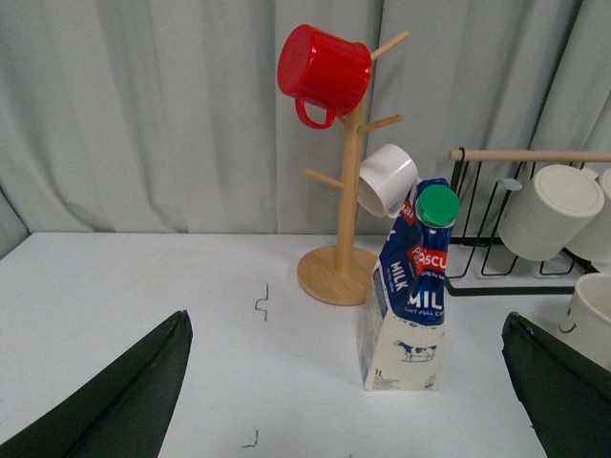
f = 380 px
**Question:** To back off from the green cap @ (x=437, y=205), should the gripper head left or right in the camera's view?
**Answer:** Left

**Question:** To move the green cap @ (x=437, y=205) off the picture by the shortest route, should it be slid left or right?
**Answer:** Right

**Question:** From the camera's view, which side of the gripper, left or right, is the same side the cup is on?
**Answer:** Right

**Question:** If depth keying removed only the more distant of the cup and the green cap @ (x=437, y=205), would the green cap @ (x=437, y=205) disappear from the picture?
**Answer:** No

**Question:** Which of the cup or the green cap @ (x=437, y=205) would a ball rolled straight from the camera at constant speed take longer to hit, if aimed at each in turn?
**Answer:** The cup

